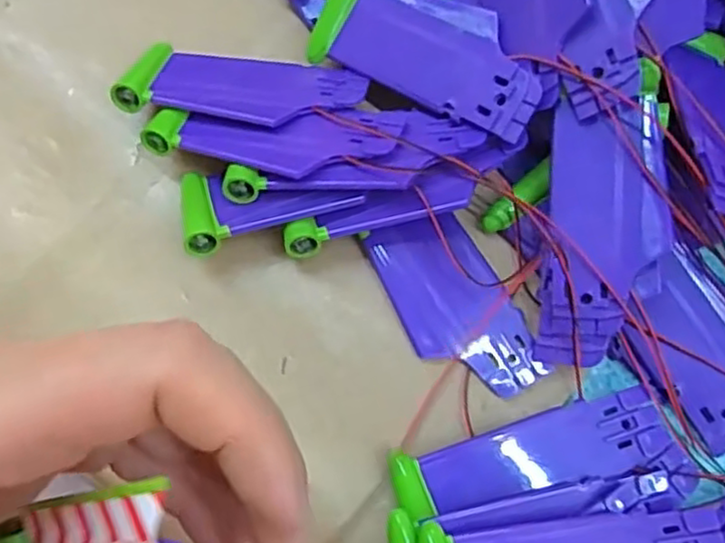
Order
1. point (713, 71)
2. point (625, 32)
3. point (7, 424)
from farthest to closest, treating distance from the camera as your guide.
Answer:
point (713, 71)
point (625, 32)
point (7, 424)

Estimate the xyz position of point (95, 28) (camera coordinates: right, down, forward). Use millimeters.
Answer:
(-112, -102, 294)

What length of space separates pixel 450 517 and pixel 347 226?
0.331 feet

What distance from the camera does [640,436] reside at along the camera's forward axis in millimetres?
229

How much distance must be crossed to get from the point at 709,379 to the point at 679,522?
0.163 ft

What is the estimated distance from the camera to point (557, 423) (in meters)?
0.232

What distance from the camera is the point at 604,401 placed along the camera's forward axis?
233 mm

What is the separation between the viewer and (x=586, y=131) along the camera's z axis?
0.237 m

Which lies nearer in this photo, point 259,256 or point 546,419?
point 546,419

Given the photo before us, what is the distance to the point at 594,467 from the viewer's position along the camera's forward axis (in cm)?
22.6

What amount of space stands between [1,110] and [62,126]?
2.8cm

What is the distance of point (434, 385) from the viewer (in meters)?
0.245

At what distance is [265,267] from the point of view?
26.0 cm

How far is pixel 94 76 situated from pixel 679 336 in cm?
24.3

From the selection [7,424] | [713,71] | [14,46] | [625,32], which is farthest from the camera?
[14,46]

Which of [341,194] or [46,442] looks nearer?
[46,442]

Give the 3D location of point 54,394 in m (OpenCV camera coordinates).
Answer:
(-0.055, 0.022, 0.124)

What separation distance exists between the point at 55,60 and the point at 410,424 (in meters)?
0.206

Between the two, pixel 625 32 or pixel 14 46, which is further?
pixel 14 46

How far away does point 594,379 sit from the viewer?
0.245m

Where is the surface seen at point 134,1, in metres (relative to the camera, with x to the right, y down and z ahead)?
(-0.096, -0.114, 0.296)

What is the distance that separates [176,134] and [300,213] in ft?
0.179

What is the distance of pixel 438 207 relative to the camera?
23.7 cm
